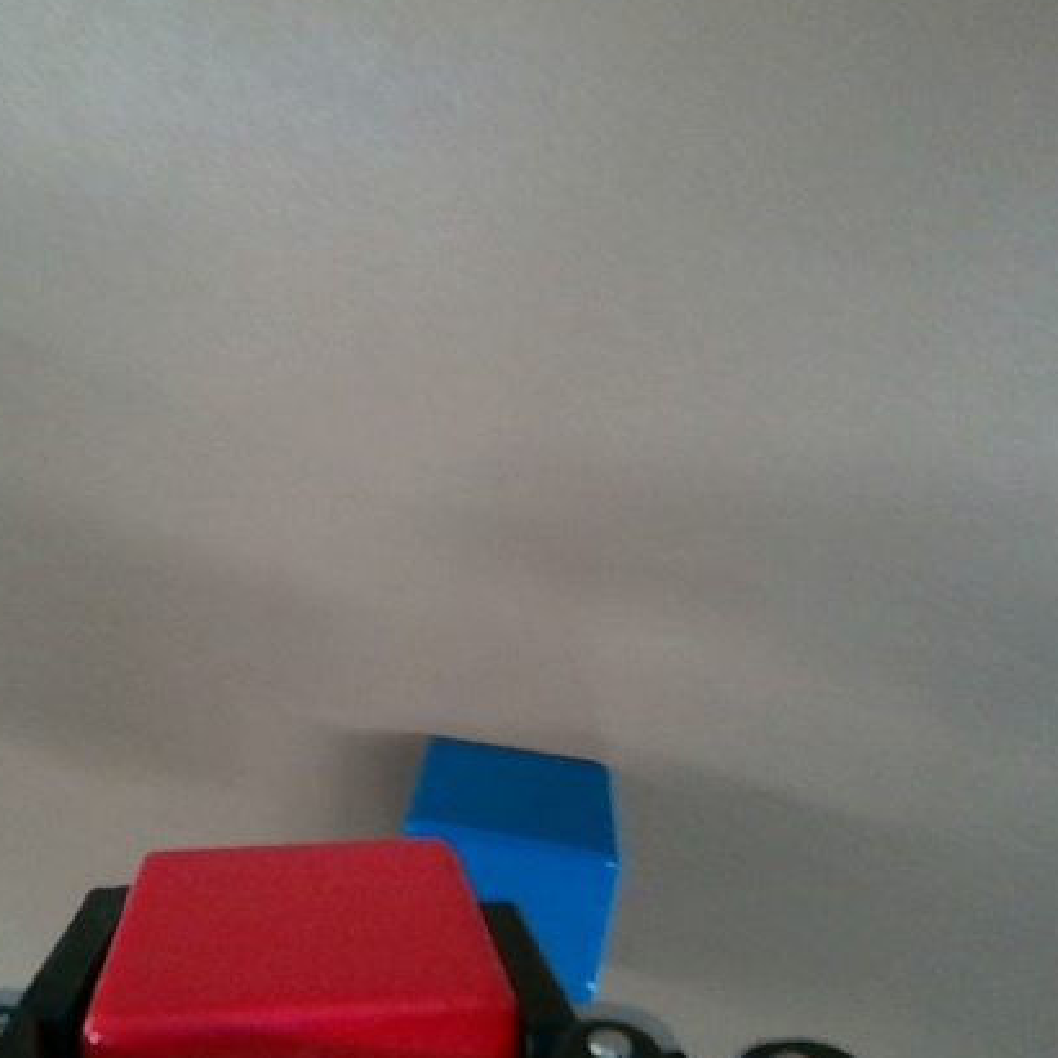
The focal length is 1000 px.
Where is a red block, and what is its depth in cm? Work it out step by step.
Location: (303, 1033)
Edge pixels: (86, 1019), (514, 1019)
Size in the image = 514 - 86 = 428 px
True size ≈ 5.3 cm
Depth = focal length · true size / size in the image = 1000 · 5.3 / 428 = 12.4 cm
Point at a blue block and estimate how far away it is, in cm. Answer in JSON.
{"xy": [525, 819], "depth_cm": 23.4}
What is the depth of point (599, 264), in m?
0.233
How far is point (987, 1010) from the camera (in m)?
0.267
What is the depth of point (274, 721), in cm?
27.8
